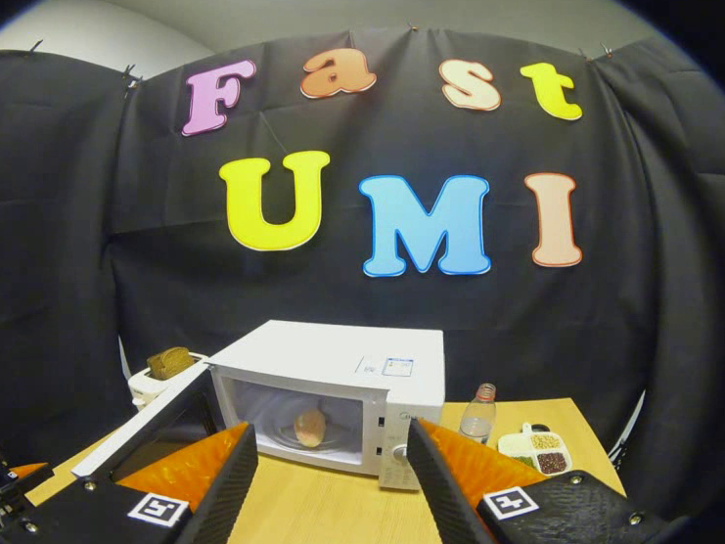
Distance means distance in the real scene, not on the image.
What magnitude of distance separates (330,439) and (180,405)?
28.4 centimetres

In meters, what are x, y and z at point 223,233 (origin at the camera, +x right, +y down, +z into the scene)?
(-0.403, -0.135, 0.852)

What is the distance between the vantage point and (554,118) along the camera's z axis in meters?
0.726

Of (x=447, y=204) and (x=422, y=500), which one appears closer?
(x=422, y=500)

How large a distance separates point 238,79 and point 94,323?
1030 millimetres

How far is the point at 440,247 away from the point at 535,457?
621 millimetres

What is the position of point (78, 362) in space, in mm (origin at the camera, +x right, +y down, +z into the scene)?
(-902, 311, 655)

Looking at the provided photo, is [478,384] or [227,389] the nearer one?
[227,389]

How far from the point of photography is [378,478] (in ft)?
1.464

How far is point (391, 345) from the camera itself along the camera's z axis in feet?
1.919

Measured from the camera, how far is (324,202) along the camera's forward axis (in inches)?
33.41

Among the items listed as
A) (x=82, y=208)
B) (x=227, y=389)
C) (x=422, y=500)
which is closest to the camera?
(x=422, y=500)

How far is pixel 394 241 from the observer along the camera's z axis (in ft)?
2.736

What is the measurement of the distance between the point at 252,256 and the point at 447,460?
2.840ft

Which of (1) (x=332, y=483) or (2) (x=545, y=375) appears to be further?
(2) (x=545, y=375)

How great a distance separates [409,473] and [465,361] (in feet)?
1.600

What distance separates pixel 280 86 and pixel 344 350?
921 millimetres

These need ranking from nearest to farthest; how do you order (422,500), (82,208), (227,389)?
(422,500)
(227,389)
(82,208)

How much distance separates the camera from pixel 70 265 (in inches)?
26.84

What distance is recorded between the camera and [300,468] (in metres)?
0.468

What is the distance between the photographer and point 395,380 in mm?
439

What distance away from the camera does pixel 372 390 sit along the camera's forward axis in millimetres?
416

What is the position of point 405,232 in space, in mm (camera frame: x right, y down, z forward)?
(116, -120, 829)
